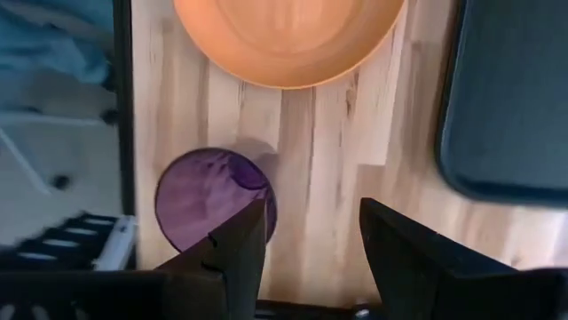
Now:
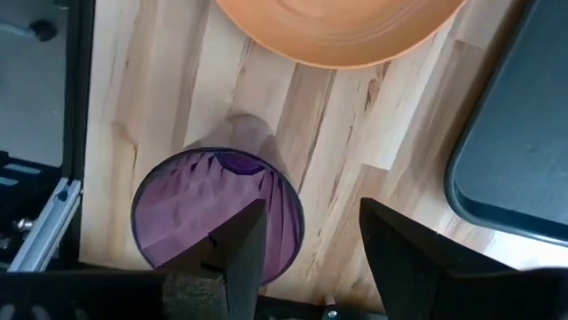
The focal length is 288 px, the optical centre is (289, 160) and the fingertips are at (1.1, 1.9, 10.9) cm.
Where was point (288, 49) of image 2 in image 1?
[272, 81]
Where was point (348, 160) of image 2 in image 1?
[345, 163]
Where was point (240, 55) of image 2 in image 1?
[237, 95]
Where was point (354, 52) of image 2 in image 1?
[323, 70]
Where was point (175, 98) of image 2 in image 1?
[194, 139]
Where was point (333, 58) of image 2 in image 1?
[306, 79]
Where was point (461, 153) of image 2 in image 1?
[445, 137]
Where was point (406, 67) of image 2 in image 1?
[374, 74]
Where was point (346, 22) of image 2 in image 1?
[314, 50]
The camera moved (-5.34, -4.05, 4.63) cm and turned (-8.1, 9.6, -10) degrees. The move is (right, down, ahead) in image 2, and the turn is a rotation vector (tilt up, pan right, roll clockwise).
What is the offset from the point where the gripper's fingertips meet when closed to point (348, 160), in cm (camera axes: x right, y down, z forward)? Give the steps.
Same point in image 1: (345, 163)
Lens distortion: small
Corrected for the turn = (345, 163) rotated by (8.1, -9.6, 10) degrees = (299, 128)
Parallax in x = 299 - 348 = -49 px
Pixels from centre = 299 - 289 = 10 px
Depth = (focal length * move right - pixels from centre * move ahead) / parallax = (288 * (-5.34) - 10 * 4.63) / (-49) = (-1537.92 - 46.3) / (-49) = -1584.22 / (-49) = 32.3 cm
Right of the camera = (x - centre x) * depth / focal length = (348 - 289) * 32.3 / 288 = 6.6 cm
Down from the camera = (y - centre y) * depth / focal length = (160 - 160) * 32.3 / 288 = 0.0 cm
From the fingertips = (right, down, depth) - fingertips = (6.6, 0.0, 32.3) - (1.1, 1.9, 10.9) = (5.5, -1.9, 21.4) cm
Is that point where the fingertips would close? no
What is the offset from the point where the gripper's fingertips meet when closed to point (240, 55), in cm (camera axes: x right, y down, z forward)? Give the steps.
Same point in image 1: (237, 95)
Lens distortion: small
Corrected for the turn = (237, 95) rotated by (8.1, -9.6, 10) degrees = (199, 33)
Parallax in x = 199 - 240 = -41 px
Pixels from centre = 199 - 289 = -90 px
Depth = (focal length * move right - pixels from centre * move ahead) / parallax = (288 * (-5.34) - (-90) * 4.63) / (-41) = (-1537.92 - (-416.7)) / (-41) = -1121.22 / (-41) = 27.3 cm
Right of the camera = (x - centre x) * depth / focal length = (240 - 289) * 27.3 / 288 = -4.6 cm
Down from the camera = (y - centre y) * depth / focal length = (55 - 160) * 27.3 / 288 = -10.0 cm
From the fingertips = (right, down, depth) - fingertips = (-4.6, -10.0, 27.3) - (1.1, 1.9, 10.9) = (-5.7, -11.9, 16.4) cm
Is that point where the fingertips would close? no
